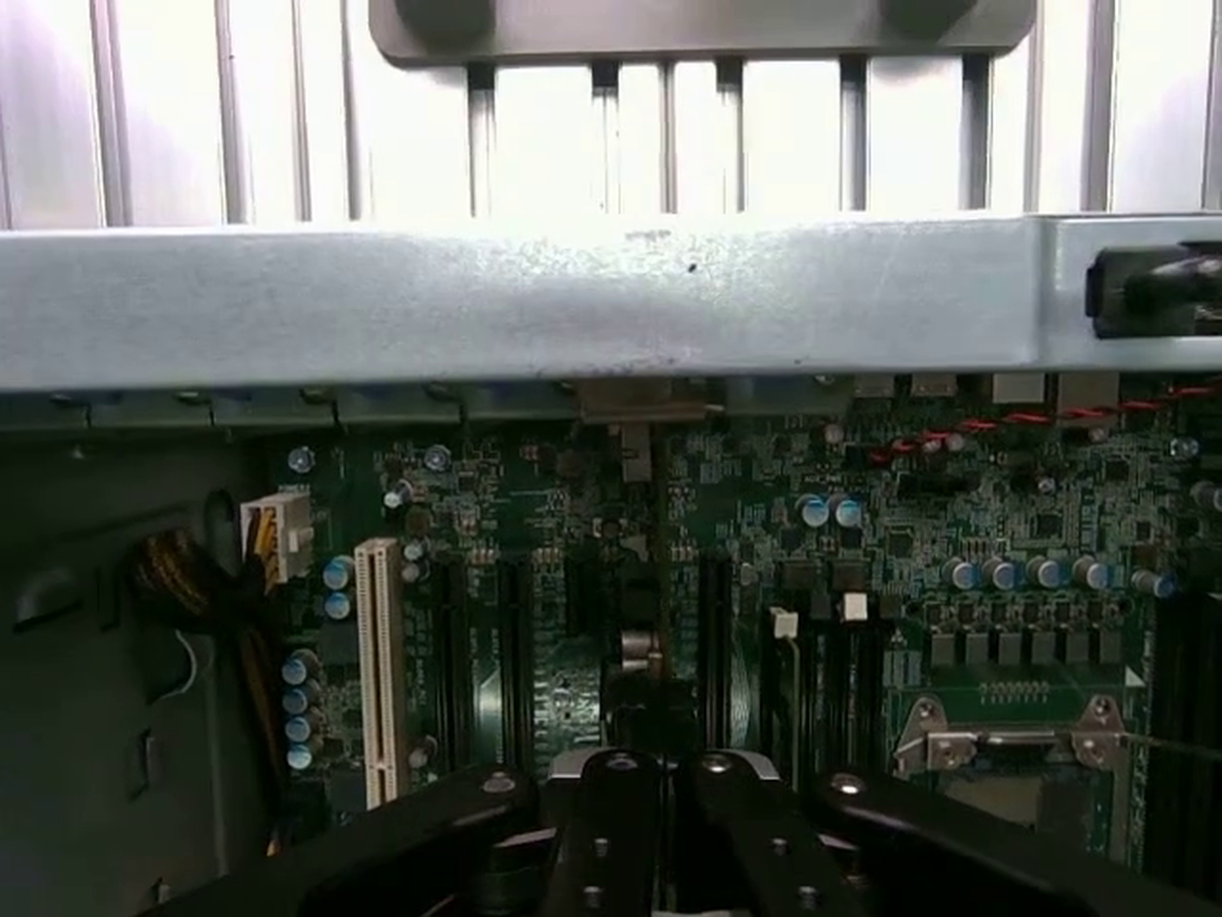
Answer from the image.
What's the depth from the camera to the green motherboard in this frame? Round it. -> 9 inches.
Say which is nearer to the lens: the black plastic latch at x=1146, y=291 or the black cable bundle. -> The black plastic latch.
